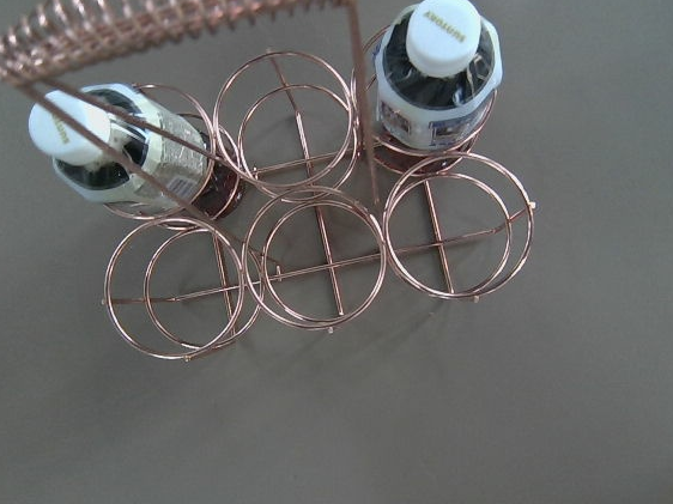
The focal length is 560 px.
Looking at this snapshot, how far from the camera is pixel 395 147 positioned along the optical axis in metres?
0.34

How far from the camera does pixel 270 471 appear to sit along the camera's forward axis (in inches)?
17.25

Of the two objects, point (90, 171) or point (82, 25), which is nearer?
point (82, 25)

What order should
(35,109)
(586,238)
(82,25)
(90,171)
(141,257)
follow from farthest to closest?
(141,257), (586,238), (90,171), (35,109), (82,25)

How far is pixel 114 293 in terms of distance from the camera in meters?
0.46

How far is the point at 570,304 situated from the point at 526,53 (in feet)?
0.66

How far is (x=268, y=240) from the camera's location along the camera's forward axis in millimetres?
393

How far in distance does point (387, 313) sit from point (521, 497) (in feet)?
0.56

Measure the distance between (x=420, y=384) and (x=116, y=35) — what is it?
360 mm

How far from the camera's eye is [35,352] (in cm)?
46.1

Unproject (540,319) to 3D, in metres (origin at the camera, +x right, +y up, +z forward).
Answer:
(0.157, -0.052, 0.430)

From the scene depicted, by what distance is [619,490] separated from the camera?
416 millimetres

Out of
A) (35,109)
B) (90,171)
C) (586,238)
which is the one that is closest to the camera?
(35,109)

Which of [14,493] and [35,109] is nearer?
[35,109]

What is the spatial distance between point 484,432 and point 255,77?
338 millimetres

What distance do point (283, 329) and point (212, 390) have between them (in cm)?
7.5

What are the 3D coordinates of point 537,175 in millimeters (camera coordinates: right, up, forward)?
(157, 60, 439)

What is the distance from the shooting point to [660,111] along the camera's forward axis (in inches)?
17.10

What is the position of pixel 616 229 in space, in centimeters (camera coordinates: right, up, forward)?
(21.6, 1.8, 43.1)

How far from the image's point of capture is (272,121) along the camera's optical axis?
0.46 m

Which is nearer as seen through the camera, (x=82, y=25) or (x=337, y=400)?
(x=82, y=25)

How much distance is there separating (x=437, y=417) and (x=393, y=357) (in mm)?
57

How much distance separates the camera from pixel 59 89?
0.620 feet
